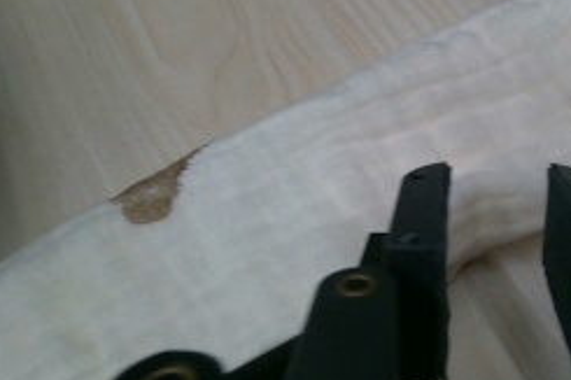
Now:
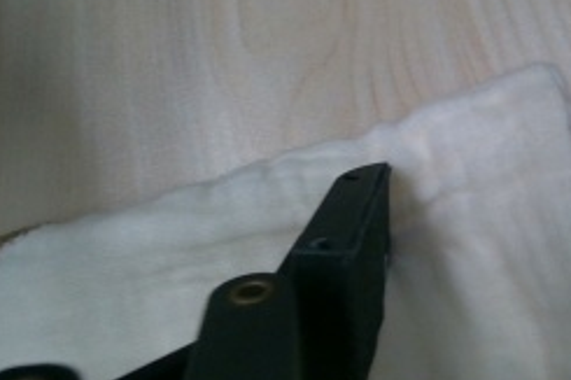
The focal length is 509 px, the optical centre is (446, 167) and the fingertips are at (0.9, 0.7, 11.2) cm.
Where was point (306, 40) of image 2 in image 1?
[211, 44]
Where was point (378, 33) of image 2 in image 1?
[267, 26]
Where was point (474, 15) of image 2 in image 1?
out of view
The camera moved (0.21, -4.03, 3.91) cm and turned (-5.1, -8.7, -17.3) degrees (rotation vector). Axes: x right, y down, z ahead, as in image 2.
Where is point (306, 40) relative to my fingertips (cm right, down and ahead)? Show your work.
Same point in image 1: (211, 44)
Lens distortion: small
With the camera's turn undone = (211, 44) rotated by (5.1, 8.7, 17.3) degrees = (344, -49)
Shift in y = -49 - 40 = -89 px
Pixels from centre = -49 - 167 = -216 px
Depth = (focal length × move down - pixels from centre × move ahead) / shift = (509 × (-4.03) - (-216) × 3.91) / (-89) = (-2051.27 - (-844.56)) / (-89) = -1206.71 / (-89) = 13.6 cm
Right of the camera = (x - centre x) × depth / focal length = (306 - 446) × 13.6 / 509 = -3.7 cm
Down from the camera = (y - centre y) × depth / focal length = (40 - 167) × 13.6 / 509 = -3.4 cm
From the fingertips = (right, down, depth) - fingertips = (-3.7, -3.4, 13.6) - (0.9, 0.7, 11.2) = (-4.6, -4.1, 2.4) cm
If I closed now, would that point be between the fingertips? no
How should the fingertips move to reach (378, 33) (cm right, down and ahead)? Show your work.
Same point in image 1: (267, 26)
Lens distortion: small
With the camera's turn undone = (267, 26) rotated by (5.1, 8.7, 17.3) degrees = (400, -54)
Shift in y = -54 - 33 = -87 px
Pixels from centre = -54 - 167 = -221 px
Depth = (focal length × move down - pixels from centre × move ahead) / shift = (509 × (-4.03) - (-221) × 3.91) / (-87) = (-2051.27 - (-864.11)) / (-87) = -1187.16 / (-87) = 13.6 cm
Right of the camera = (x - centre x) × depth / focal length = (378 - 446) × 13.6 / 509 = -1.8 cm
Down from the camera = (y - centre y) × depth / focal length = (33 - 167) × 13.6 / 509 = -3.6 cm
From the fingertips = (right, down, depth) - fingertips = (-1.8, -3.6, 13.6) - (0.9, 0.7, 11.2) = (-2.7, -4.3, 2.4) cm
If I closed now, would that point be between the fingertips? no
